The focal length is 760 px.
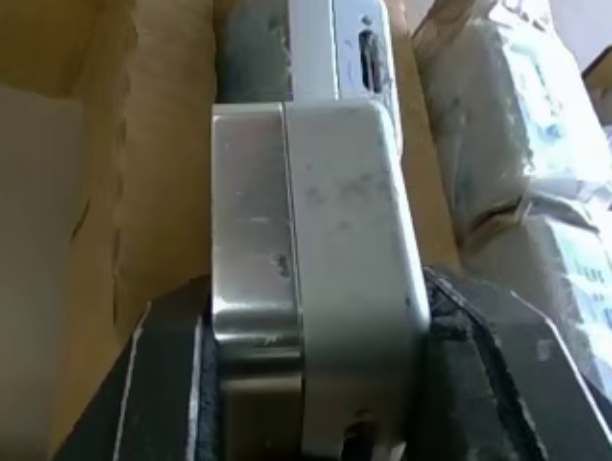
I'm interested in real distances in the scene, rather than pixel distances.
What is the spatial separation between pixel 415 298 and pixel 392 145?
0.91 inches

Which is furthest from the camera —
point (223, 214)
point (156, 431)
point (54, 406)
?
point (54, 406)

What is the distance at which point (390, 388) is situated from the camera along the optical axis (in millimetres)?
78

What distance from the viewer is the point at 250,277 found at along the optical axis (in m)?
0.079

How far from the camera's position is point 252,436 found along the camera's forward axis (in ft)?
0.273

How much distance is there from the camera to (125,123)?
0.108 m

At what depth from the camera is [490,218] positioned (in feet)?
0.437

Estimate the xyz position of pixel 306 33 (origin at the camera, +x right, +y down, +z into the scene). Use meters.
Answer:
(0.000, -0.031, 0.119)

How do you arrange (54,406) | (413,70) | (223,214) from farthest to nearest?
1. (413,70)
2. (54,406)
3. (223,214)

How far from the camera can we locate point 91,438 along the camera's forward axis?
0.209 feet

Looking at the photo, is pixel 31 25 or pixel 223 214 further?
pixel 31 25

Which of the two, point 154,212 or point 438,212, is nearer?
point 154,212

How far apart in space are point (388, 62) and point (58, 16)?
0.061 m

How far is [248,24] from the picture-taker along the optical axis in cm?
12.7

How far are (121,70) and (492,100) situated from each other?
0.217 ft

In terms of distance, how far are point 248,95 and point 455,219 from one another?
0.145ft

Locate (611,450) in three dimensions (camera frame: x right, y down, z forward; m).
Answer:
(0.025, 0.018, 0.063)

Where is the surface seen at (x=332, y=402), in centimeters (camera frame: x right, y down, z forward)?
(0.3, 1.8, 7.9)

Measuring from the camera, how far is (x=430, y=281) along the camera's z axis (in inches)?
3.44

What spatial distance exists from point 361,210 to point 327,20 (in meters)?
0.050

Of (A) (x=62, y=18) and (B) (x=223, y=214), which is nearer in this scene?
(B) (x=223, y=214)

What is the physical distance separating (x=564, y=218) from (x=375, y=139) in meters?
0.054

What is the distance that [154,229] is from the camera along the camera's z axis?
3.95 inches
